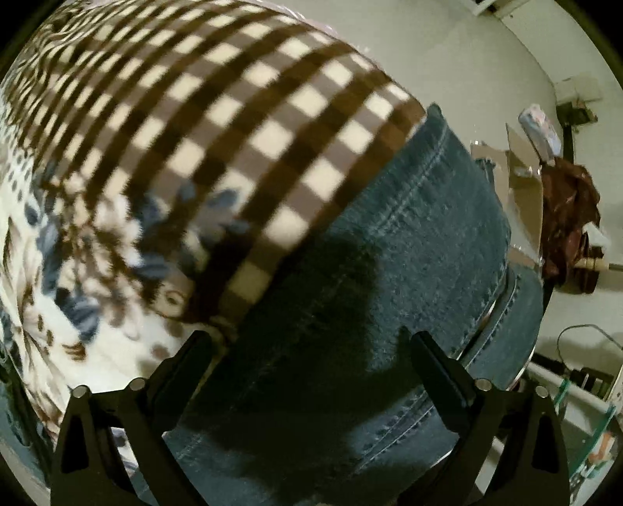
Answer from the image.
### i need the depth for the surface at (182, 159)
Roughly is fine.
12 cm

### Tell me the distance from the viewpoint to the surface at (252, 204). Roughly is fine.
13 cm

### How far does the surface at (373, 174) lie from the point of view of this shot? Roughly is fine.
14 cm

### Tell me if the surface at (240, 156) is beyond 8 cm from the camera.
yes

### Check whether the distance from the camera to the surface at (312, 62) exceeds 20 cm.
no

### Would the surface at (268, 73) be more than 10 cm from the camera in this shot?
yes

